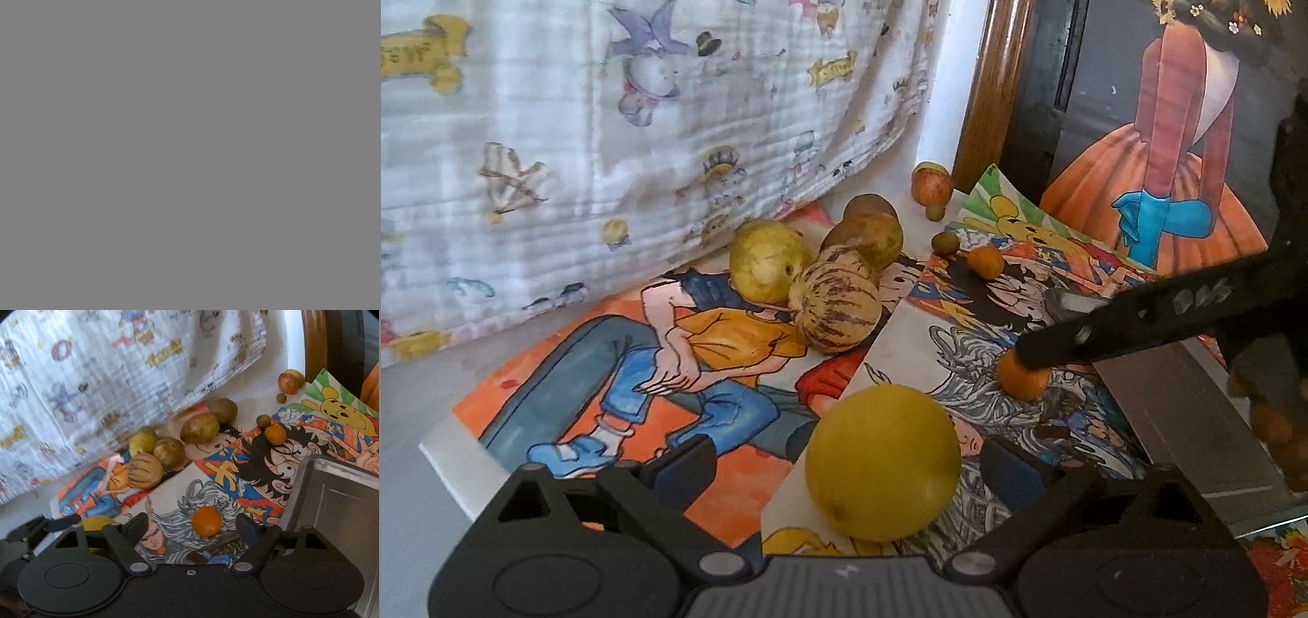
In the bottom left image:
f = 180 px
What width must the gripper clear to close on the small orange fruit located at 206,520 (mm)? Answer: ~34 millimeters
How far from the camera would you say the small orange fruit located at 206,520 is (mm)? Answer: ~184 millimeters
